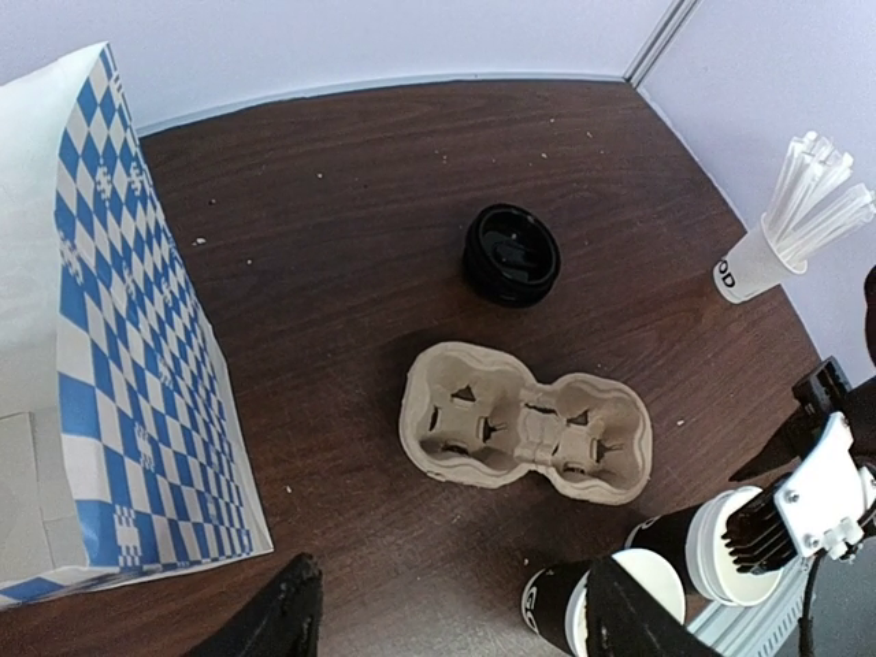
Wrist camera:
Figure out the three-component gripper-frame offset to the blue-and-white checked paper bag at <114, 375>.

left 3.1 inches; up 1.7 inches; forward 0.5 inches

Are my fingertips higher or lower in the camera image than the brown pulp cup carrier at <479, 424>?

lower

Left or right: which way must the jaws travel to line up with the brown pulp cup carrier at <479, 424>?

right

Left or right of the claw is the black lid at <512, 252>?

right

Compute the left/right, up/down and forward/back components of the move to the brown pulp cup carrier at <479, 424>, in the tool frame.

right 0.8 inches; down 5.1 inches; forward 9.9 inches

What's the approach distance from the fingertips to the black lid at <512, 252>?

about 13.9 inches

